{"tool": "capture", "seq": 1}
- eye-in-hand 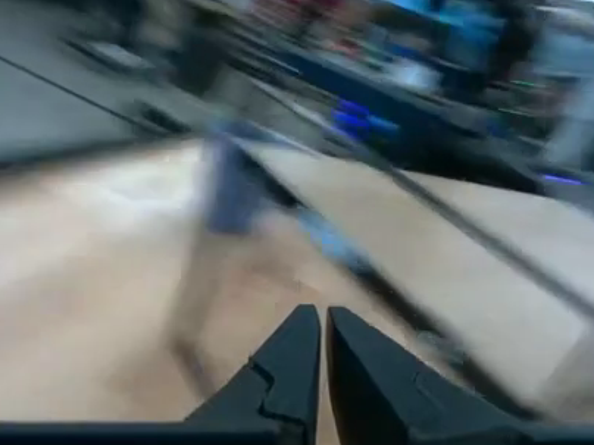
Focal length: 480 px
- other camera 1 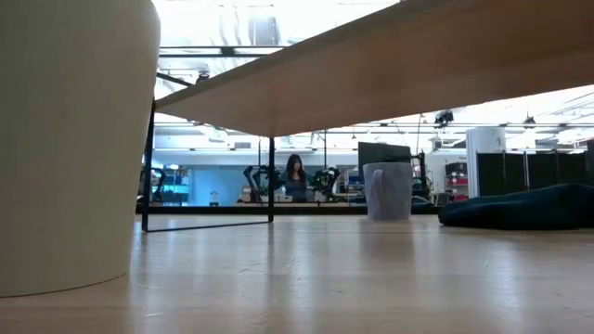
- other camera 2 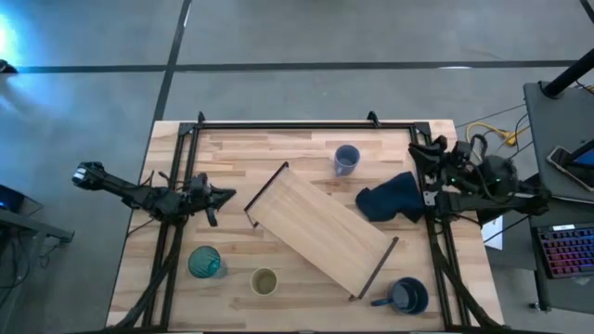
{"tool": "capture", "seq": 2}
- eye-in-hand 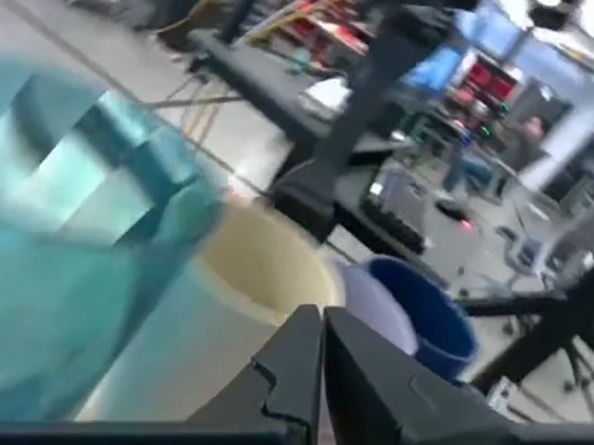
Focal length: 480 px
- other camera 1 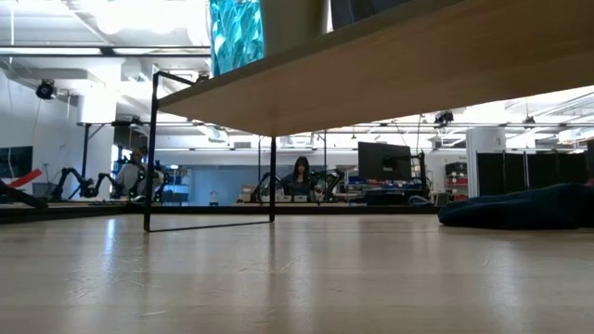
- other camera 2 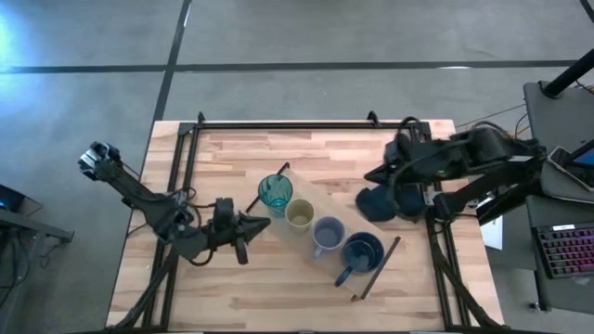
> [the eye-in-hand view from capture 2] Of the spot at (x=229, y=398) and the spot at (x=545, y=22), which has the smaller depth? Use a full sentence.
Between the spot at (x=229, y=398) and the spot at (x=545, y=22), the one more in the foreground is the spot at (x=229, y=398).
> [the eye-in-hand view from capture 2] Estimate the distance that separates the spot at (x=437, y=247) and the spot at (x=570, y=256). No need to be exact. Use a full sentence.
From the spot at (x=437, y=247) to the spot at (x=570, y=256) it is 269 cm.
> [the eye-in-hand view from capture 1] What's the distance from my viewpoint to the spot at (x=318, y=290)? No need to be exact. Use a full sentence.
The distance between the lens and the spot at (x=318, y=290) is 37 cm.
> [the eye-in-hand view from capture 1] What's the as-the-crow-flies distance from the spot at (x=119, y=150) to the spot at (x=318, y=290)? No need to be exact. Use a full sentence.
Taking depth into account, the spot at (x=119, y=150) and the spot at (x=318, y=290) are 28 cm apart.
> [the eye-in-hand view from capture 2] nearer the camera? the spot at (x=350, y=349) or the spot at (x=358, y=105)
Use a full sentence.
Of the spot at (x=350, y=349) and the spot at (x=358, y=105), the lower depth value goes to the spot at (x=350, y=349).
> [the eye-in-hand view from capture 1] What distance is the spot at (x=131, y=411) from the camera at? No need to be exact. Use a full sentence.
The spot at (x=131, y=411) appears at a camera distance of 23 cm.
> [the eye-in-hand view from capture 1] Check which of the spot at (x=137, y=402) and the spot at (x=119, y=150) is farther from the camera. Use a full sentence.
Measured from the camera, the farther of the spot at (x=137, y=402) and the spot at (x=119, y=150) is the spot at (x=119, y=150).
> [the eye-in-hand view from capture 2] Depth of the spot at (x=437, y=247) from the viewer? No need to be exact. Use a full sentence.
From where the picture was taken, the spot at (x=437, y=247) is about 105 cm away.
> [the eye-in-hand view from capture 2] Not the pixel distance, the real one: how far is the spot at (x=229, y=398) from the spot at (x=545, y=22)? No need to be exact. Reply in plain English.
Straight-line distance, the spot at (x=229, y=398) to the spot at (x=545, y=22): 36 cm.
